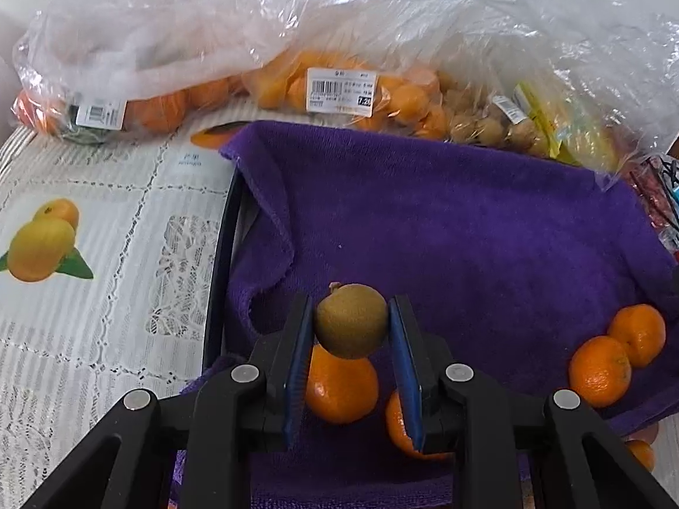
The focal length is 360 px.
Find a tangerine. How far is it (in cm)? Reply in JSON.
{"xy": [342, 387], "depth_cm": 12.7}
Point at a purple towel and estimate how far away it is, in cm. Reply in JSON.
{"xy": [473, 218], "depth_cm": 24.2}
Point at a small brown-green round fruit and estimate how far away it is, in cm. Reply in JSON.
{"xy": [351, 320], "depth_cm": 10.6}
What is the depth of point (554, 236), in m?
0.246
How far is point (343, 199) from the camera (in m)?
0.228
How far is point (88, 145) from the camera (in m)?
0.222
